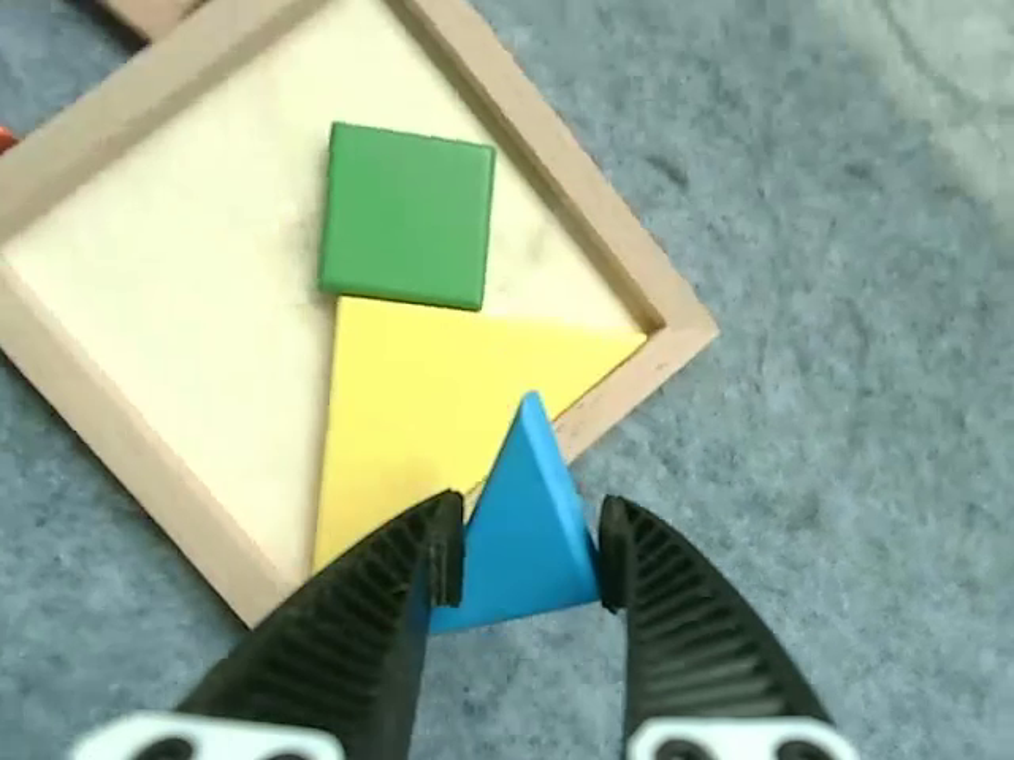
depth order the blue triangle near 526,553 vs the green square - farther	the green square
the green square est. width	3.5 centimeters
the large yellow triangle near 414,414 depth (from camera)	15.3 centimeters
